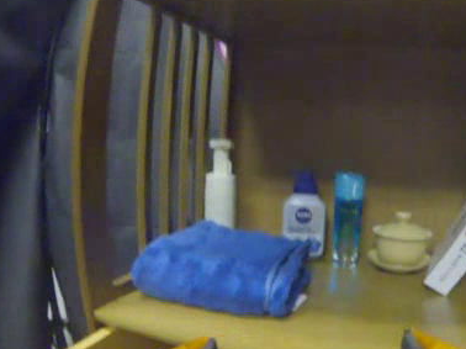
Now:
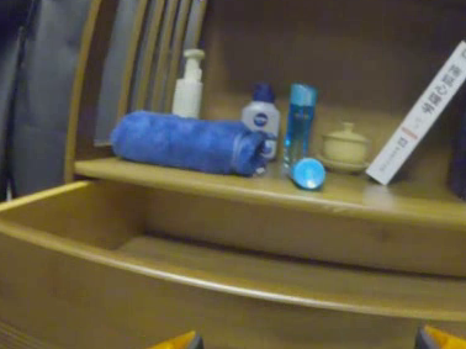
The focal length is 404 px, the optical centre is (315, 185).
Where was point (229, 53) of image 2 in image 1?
[263, 128]
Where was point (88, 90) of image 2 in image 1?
[89, 232]
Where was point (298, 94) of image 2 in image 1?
[344, 185]
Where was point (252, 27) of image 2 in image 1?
[286, 96]
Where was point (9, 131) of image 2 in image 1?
[43, 217]
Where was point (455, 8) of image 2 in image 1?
out of view
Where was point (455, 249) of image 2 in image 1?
out of view
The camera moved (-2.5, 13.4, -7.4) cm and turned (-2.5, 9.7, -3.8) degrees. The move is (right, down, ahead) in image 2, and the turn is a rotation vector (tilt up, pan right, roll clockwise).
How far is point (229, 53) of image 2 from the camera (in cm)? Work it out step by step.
Match in image 1: (263, 128)
Lens distortion: too large to triangulate
Estimated depth ≈ 69.3 cm
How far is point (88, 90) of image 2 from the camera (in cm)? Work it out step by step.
Match in image 1: (89, 232)
Lens distortion: too large to triangulate
Estimated depth ≈ 36.5 cm
